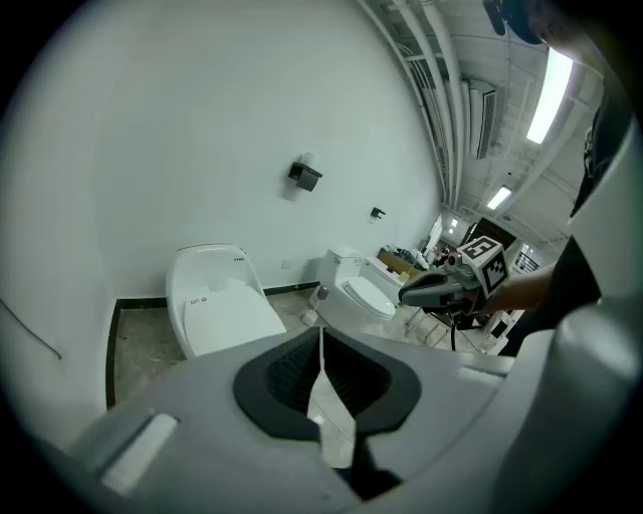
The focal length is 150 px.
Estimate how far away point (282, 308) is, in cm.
129.3
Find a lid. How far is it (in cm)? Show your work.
Pixel: (363, 291)
Endpoints: (347, 279), (393, 315)
Size in pixels = √((393 − 347)² + (315 − 279)²) = 58 px
True size ≈ 46.4 cm
Depth = focal length × true size ÷ size in pixels = 150 × 46.4 ÷ 58 = 120.0 cm
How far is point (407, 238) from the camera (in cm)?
314.4
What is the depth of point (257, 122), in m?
0.610
